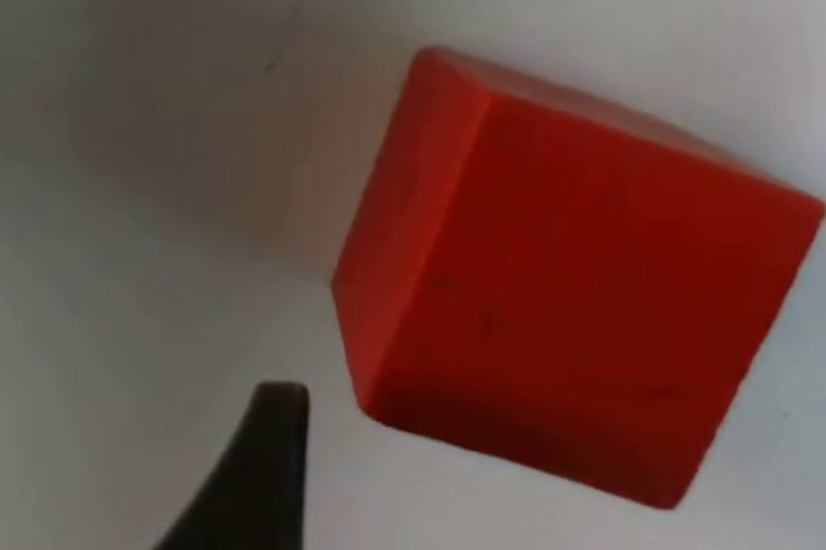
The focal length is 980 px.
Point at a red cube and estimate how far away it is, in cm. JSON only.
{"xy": [563, 277], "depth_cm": 12.9}
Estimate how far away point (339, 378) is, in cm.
19.0
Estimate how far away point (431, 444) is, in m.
0.19
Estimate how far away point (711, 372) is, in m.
0.13
